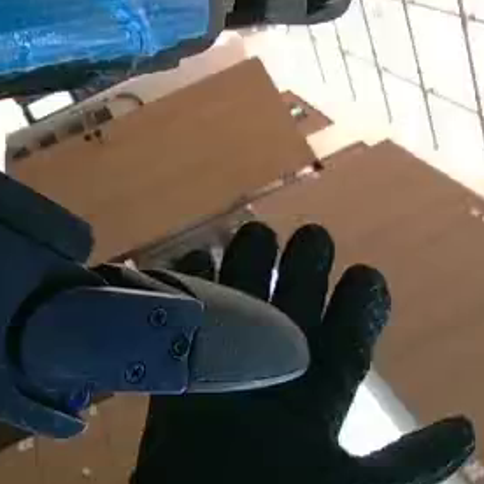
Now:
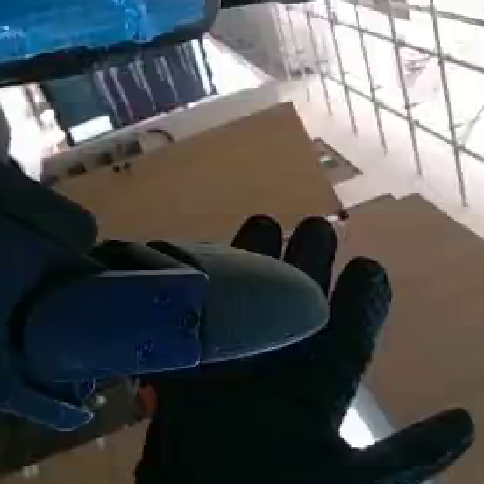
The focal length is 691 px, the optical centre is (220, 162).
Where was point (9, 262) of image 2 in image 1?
on the gripper
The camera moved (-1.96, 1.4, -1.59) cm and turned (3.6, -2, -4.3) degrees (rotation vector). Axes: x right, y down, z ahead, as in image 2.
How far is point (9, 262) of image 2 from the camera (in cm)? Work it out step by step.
In image 1: it moves with the camera, so can't triangulate
Depth by eye ~ 7.3 cm
